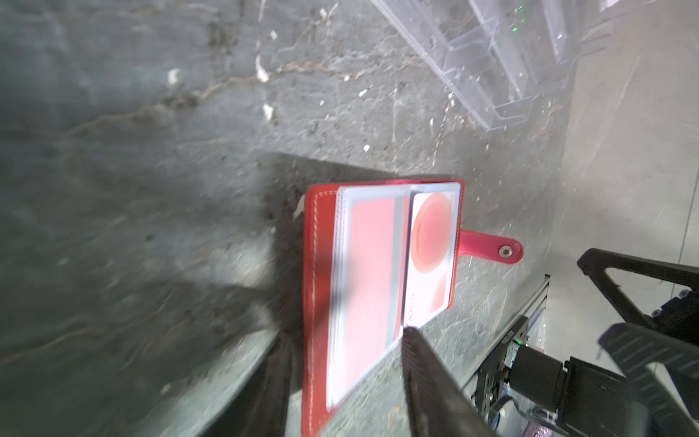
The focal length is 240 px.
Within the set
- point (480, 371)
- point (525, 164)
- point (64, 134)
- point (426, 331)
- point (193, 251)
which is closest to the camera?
point (64, 134)

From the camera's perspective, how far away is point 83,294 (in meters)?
0.07

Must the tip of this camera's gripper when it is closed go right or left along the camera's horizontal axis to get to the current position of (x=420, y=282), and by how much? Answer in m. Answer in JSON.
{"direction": "right", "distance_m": 0.049}

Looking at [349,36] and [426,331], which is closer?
[349,36]

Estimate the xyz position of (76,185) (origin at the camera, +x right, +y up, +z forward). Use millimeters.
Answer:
(-72, 5, 64)

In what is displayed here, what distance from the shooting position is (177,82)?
7.5 centimetres

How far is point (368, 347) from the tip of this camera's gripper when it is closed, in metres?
0.04

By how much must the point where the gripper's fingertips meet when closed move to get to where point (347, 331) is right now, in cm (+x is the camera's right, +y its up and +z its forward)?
(0.0, -0.3, 2.0)

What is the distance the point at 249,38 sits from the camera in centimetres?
8.7

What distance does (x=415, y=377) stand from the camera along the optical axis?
7.4 centimetres

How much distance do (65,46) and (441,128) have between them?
18.2 cm

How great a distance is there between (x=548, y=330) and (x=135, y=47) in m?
0.82

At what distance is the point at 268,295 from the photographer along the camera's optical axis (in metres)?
0.10

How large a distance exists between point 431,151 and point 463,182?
4.4 centimetres

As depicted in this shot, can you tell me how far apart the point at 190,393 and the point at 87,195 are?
2.81 inches

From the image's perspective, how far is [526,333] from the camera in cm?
47.2

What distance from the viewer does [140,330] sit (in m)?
0.08

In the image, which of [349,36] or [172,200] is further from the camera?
[349,36]

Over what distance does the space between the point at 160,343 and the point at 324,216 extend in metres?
0.07

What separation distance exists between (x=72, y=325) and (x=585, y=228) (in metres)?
0.75

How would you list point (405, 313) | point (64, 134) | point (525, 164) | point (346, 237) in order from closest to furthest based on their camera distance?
point (64, 134) → point (346, 237) → point (405, 313) → point (525, 164)

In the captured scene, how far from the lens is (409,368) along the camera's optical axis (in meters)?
0.08

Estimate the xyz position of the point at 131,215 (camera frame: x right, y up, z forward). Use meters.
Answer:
(-0.064, -0.002, 0.072)

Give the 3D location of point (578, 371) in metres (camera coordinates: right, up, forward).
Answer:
(0.284, -0.190, 0.302)

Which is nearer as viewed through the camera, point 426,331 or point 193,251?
point 193,251

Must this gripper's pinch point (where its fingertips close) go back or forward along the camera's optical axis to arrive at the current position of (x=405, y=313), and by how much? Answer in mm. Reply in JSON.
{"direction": "forward", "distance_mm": 61}

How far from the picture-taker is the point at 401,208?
133 millimetres
